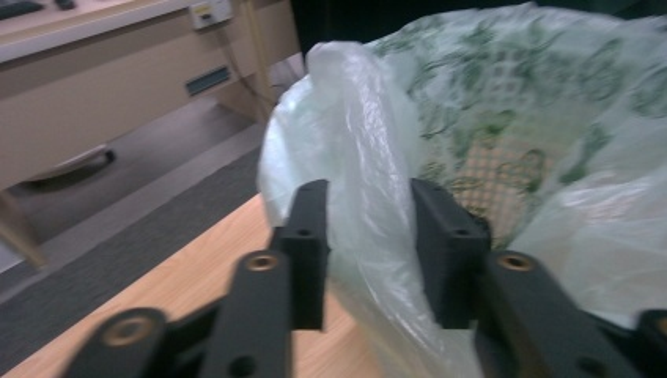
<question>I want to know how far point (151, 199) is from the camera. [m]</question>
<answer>1.50</answer>
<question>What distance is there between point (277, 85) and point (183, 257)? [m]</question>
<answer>1.68</answer>
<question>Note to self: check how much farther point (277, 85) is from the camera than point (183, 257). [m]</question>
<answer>1.52</answer>
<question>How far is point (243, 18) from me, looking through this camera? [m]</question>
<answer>1.48</answer>
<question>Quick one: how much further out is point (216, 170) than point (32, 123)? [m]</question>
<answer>0.49</answer>
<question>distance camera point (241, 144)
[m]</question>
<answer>1.76</answer>
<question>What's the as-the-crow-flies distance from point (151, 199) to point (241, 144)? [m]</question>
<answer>0.50</answer>
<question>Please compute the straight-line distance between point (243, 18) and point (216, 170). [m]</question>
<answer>0.69</answer>
